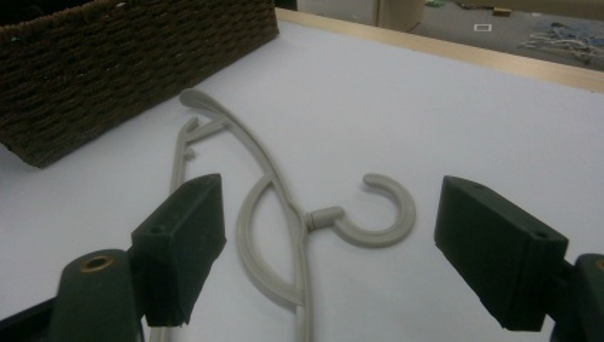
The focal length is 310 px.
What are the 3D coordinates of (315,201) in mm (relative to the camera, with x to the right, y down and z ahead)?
(12, 24, 251)

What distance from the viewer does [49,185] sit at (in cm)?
29.6

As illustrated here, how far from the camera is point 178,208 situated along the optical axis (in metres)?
0.078

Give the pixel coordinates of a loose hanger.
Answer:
[285, 207]

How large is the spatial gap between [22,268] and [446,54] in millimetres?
519

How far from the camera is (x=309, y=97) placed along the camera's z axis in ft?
1.176

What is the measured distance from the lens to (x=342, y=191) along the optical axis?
0.838 feet

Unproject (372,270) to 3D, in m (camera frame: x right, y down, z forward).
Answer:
(0.048, 0.065, 0.205)

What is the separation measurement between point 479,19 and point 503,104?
6.924 ft

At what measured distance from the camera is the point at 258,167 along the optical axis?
0.285 metres

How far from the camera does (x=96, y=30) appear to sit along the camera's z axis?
0.990 ft

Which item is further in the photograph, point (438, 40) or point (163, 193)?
point (438, 40)

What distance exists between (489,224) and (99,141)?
37.8 cm

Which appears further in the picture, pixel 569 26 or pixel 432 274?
pixel 569 26

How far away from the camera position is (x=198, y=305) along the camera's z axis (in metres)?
0.199

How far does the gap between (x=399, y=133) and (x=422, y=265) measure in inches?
5.45

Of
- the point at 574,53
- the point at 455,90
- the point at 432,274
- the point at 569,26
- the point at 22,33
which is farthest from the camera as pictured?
the point at 569,26

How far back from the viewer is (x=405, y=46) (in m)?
0.464
